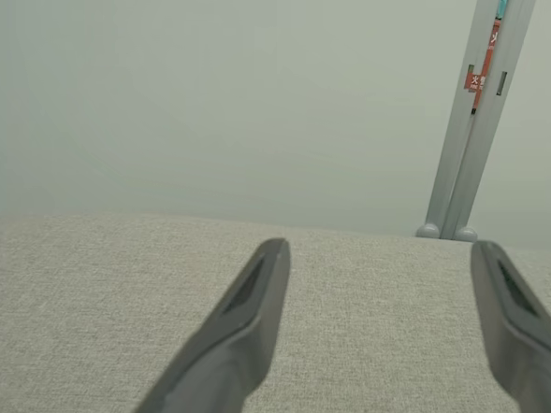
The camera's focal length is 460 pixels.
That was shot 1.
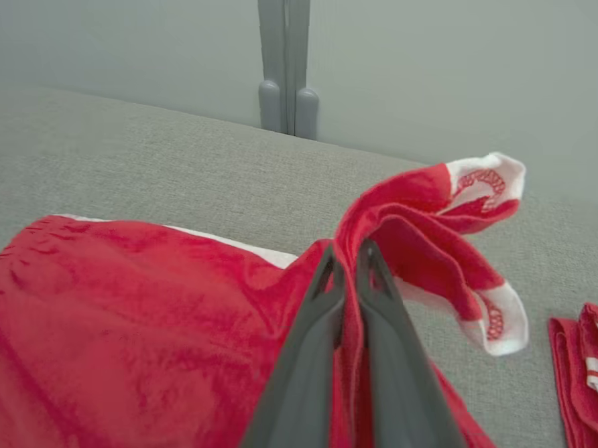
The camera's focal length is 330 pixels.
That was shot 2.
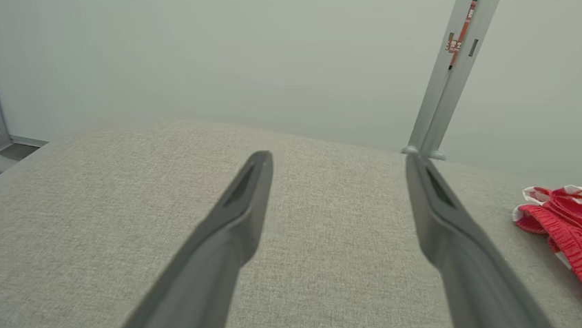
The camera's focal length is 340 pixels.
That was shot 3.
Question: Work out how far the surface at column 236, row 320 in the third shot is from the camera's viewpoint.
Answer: About 0.225 m.

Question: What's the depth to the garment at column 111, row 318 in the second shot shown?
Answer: That's 0.188 m.

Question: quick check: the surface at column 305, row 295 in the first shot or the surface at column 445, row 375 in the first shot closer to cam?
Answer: The nearer one is the surface at column 445, row 375 in the first shot.

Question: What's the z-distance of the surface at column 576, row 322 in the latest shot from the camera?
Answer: I'd estimate 0.239 m.

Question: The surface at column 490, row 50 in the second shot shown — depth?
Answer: 0.434 m or so.

